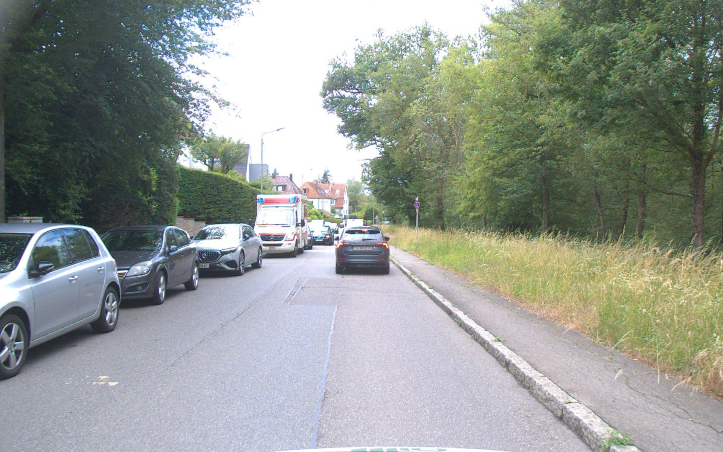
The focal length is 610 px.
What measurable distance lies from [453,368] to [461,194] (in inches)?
1125

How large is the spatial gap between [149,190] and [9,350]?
1502 cm

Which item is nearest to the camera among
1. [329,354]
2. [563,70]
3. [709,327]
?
[709,327]

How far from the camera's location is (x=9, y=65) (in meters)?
10.3

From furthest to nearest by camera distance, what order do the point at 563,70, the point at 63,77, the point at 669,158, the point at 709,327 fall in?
1. the point at 669,158
2. the point at 63,77
3. the point at 563,70
4. the point at 709,327

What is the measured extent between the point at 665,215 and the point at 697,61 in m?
8.06

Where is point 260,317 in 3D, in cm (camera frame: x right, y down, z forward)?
(-176, 148, 997)

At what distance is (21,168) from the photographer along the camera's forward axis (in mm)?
12062

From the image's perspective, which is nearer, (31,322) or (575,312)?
(31,322)

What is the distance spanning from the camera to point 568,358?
6683 millimetres

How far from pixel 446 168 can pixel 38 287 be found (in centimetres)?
3448

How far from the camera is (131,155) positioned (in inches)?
721

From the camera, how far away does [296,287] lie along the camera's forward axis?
14.7 m

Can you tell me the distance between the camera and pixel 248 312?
1045 centimetres

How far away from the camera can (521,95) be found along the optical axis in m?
25.7

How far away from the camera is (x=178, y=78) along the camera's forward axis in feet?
50.5

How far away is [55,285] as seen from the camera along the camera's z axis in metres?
6.83

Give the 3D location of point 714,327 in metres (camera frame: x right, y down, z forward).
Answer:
(3.38, 0.97, 5.92)

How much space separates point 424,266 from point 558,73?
9.82 meters

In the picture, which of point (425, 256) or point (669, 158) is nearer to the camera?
point (669, 158)

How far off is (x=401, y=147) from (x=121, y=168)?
91.2ft

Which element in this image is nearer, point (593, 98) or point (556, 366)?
point (556, 366)

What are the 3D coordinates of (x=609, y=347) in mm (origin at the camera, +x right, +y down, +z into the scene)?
(2864, 1412, 7184)
